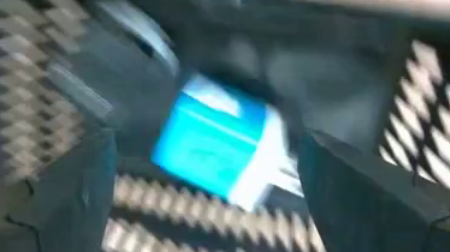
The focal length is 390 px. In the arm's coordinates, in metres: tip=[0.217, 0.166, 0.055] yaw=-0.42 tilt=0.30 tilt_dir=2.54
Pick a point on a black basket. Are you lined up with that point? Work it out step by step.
Black basket: pixel (421, 78)
Where the gripper would land: (245, 82)
Error right in the picture: about 0.067 m
Error up in the picture: about 0.008 m
Picture right, in the arm's axes = (cos(yaw), sin(yaw)) = (cos(-0.42), sin(-0.42)) = (0.913, -0.408)
Picture up, in the arm's axes = (-sin(yaw), cos(yaw)) = (0.408, 0.913)
Move = error right * picture right + error up * picture up = 0.067 * (0.913, -0.408) + 0.008 * (0.408, 0.913) = (0.064, -0.020) m
New position = tip + move = (0.217, 0.166) + (0.064, -0.020) = (0.281, 0.146) m
Length of the move = sqrt(0.064^2 + (-0.020)^2) = 0.067 m
Lined up (within 0.02 m)? 0.067 >= 0.02, so no
